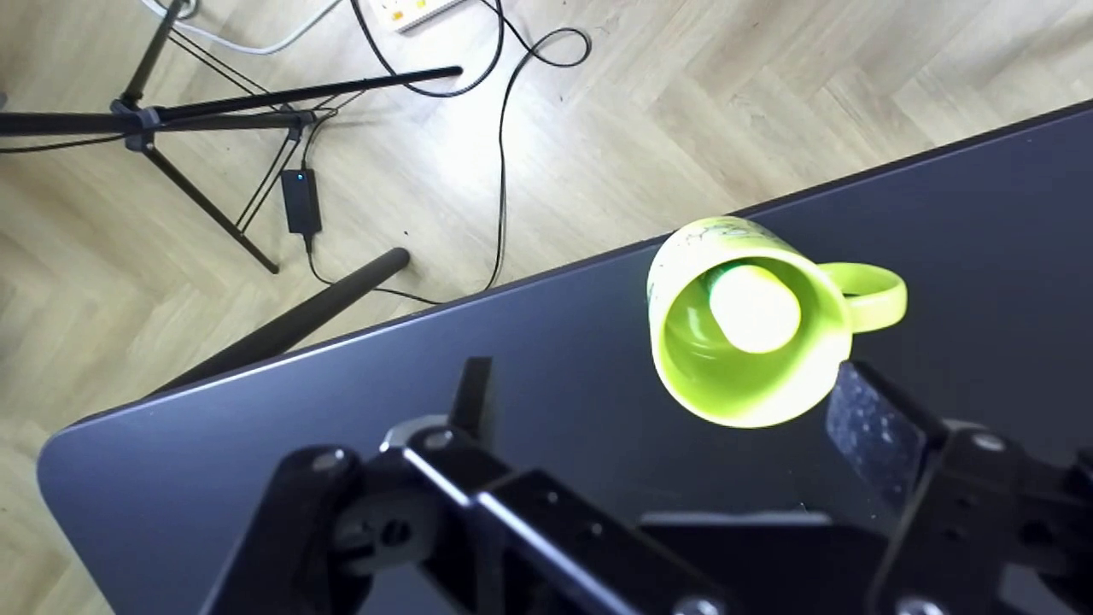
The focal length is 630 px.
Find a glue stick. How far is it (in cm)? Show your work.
Location: (756, 311)
Edge pixels: (732, 265), (777, 349)
Size in pixels = sqrt((777 - 732)^2 + (349 - 265)^2) = 95 px
Real size ≈ 4.1 cm
Distance = focal length * real size / size in pixels = 630 * 4.1 / 95 = 27.2 cm
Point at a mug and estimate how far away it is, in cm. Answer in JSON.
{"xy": [726, 385], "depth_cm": 31.2}
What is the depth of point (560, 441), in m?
0.42
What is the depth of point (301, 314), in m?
0.80
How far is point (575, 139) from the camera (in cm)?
108.7
